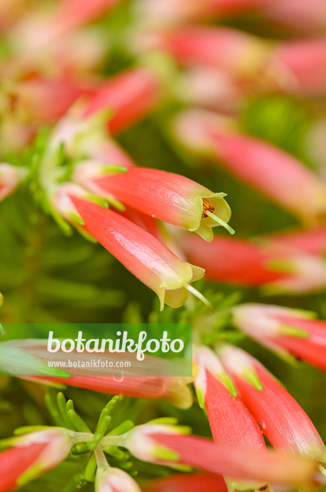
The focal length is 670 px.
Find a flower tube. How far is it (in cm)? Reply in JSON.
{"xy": [217, 456], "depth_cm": 8.1}
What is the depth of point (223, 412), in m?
0.089
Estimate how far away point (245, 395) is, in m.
0.094
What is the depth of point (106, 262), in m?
0.120
